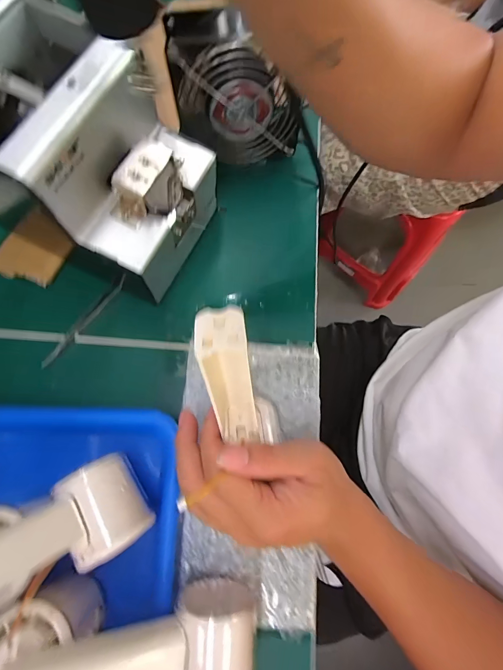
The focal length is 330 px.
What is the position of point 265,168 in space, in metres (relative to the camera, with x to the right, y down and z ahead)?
(0.016, -0.183, 0.360)

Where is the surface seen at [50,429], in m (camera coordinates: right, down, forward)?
(-0.169, 0.079, 0.276)

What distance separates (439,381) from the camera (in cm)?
27.3

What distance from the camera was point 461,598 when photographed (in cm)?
24.9

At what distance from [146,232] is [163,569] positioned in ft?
0.848

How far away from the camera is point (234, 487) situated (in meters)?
0.203

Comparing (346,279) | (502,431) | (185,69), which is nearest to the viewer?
(502,431)

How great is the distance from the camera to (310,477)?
0.211m

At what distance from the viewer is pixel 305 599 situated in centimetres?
26.1

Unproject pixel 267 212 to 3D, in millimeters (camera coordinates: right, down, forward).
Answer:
(18, -136, 365)

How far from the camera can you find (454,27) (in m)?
0.199

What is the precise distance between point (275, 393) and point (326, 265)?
76.3cm

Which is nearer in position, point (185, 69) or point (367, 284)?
point (185, 69)

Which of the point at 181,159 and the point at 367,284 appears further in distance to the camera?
the point at 367,284

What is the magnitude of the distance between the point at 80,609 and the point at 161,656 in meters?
0.071

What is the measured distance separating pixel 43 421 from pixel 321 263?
853 mm

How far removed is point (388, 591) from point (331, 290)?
862mm

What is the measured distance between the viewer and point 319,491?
209 mm

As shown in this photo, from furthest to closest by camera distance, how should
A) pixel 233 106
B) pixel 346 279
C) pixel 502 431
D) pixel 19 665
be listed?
1. pixel 346 279
2. pixel 233 106
3. pixel 502 431
4. pixel 19 665

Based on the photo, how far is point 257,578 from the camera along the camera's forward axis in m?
0.264

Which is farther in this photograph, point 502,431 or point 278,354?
point 278,354

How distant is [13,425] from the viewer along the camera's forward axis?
274 mm

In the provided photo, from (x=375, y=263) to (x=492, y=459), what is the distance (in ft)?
3.310
